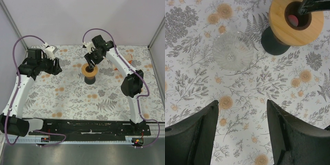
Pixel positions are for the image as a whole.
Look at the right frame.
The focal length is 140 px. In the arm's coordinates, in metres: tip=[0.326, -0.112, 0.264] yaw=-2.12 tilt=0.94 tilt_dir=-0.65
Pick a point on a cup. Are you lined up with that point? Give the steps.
Cup: pixel (272, 42)
Going straight down, the gripper lands at: (231, 98)
Offset right in the image ≈ 0.105 m
Offset up in the image ≈ 0.148 m
Image right, in the arm's axes = (cos(yaw), sin(yaw)) = (cos(-2.12), sin(-2.12)) = (-0.522, -0.853)
Image up, in the arm's axes = (-sin(yaw), cos(yaw)) = (0.853, -0.522)
Move = offset right · image right + offset up · image up = 0.105 · (-0.522, -0.853) + 0.148 · (0.853, -0.522) = (0.071, -0.167) m
New position = tip + move = (0.326, -0.112) + (0.071, -0.167) = (0.397, -0.279) m
Length of the move = √(0.071² + (-0.167)²) = 0.181 m
Lined up (within 0.02 m)? 0.181 ≥ 0.02, so no
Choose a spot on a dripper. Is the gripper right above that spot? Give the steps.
Dripper: pixel (306, 29)
Going straight down, the gripper lands at: (231, 98)
Offset right in the image ≈ 0.145 m
Offset up in the image ≈ 0.142 m
Image right, in the arm's axes = (cos(yaw), sin(yaw)) = (cos(-2.12), sin(-2.12)) = (-0.522, -0.853)
Image up, in the arm's axes = (-sin(yaw), cos(yaw)) = (0.853, -0.522)
Move = offset right · image right + offset up · image up = 0.145 · (-0.522, -0.853) + 0.142 · (0.853, -0.522) = (0.045, -0.198) m
New position = tip + move = (0.326, -0.112) + (0.045, -0.198) = (0.371, -0.310) m
Length of the move = √(0.045² + (-0.198)²) = 0.203 m
Lined up (within 0.02 m)? 0.203 ≥ 0.02, so no
